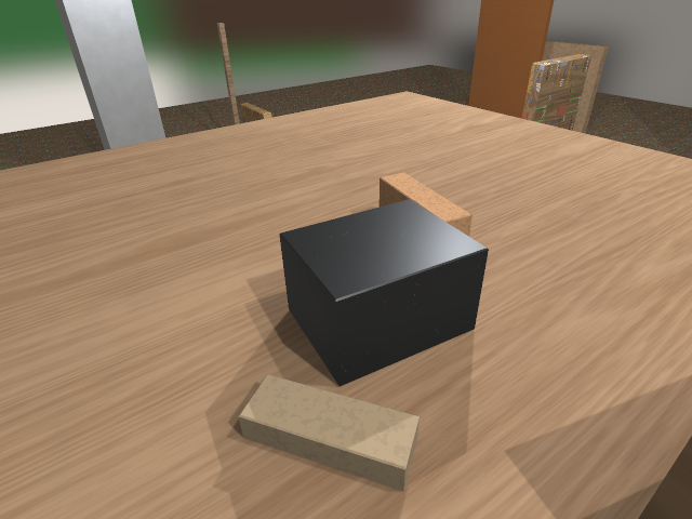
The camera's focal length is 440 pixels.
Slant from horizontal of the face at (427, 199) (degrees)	0
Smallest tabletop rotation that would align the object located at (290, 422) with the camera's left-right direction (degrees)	20
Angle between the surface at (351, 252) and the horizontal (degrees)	0
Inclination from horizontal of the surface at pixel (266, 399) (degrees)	0
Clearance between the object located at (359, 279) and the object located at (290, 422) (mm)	17
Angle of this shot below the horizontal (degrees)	33
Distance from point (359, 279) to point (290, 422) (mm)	76
